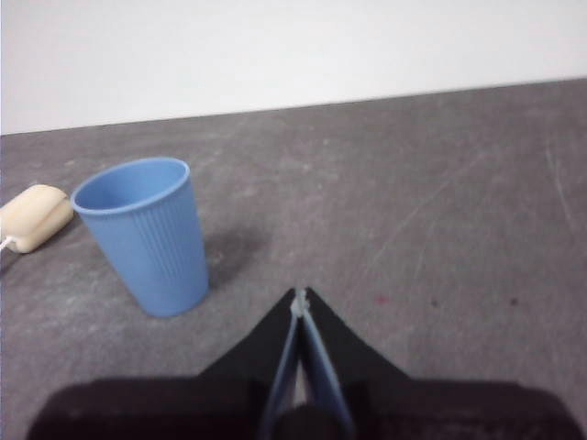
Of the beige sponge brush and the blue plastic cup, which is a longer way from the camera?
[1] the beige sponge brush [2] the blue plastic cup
[1] the beige sponge brush
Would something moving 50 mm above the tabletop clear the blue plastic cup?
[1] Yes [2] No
[2] No
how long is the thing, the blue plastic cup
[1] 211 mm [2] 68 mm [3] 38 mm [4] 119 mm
[4] 119 mm
